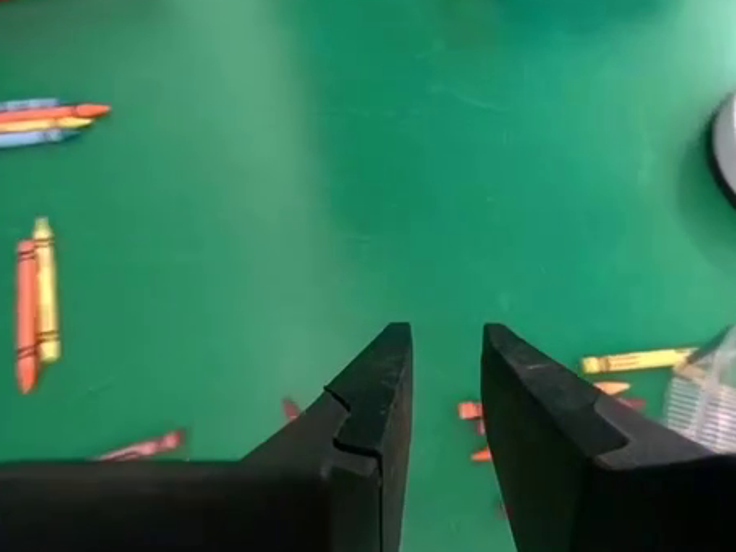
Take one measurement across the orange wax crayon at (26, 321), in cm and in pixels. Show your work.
Real size ≈ 9.3 cm
Opposite edges: (26, 240), (26, 392)
Size in the image = 392 − 240 = 152 px
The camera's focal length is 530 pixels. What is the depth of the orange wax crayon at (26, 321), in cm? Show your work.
Distance from the camera = focal length × real size / size in the image = 530 × 9.3 / 152 = 32.4 cm
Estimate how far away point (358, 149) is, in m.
0.345
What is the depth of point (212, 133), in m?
0.352
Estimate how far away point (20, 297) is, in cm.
31.2
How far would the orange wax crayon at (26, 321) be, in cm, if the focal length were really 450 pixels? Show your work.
Distance from the camera = focal length × real size / size in the image = 450 × 9.3 / 152 = 27.5 cm
